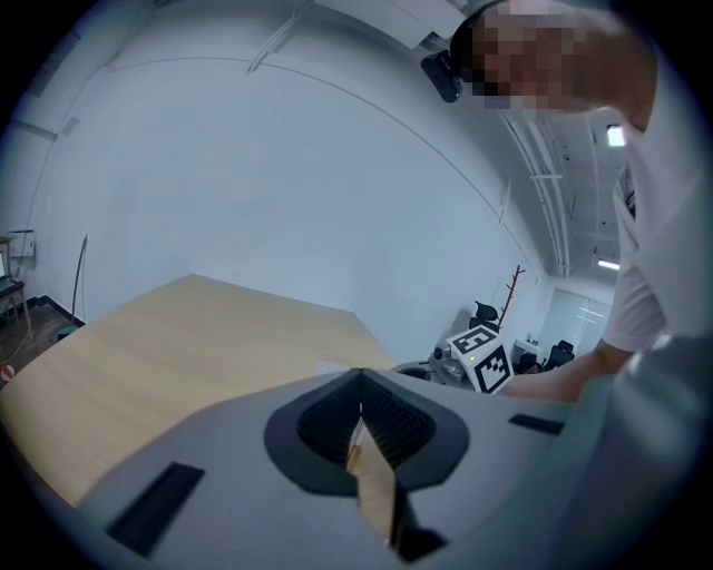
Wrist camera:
In camera coordinates, the spot at pixel 427,244 has a depth of 46.7 inches.
Relative to the camera, the spot at pixel 418,264 sits at a depth of 47.1 inches.
Between the spot at pixel 234,379 and the spot at pixel 425,227, the one closer to the camera is the spot at pixel 234,379.
The camera sees the spot at pixel 361,247 at a depth of 39.7 inches.
The camera is separated from the spot at pixel 341,231 by 37.0 inches.
Measured point to point, the spot at pixel 341,231 and the spot at pixel 361,247 are 6.3 inches apart.
Measured in 3D, the distance from the spot at pixel 425,227 to the spot at pixel 331,303 is 33.5 inches.
The distance from the camera to the spot at pixel 331,303 is 40.3 inches.
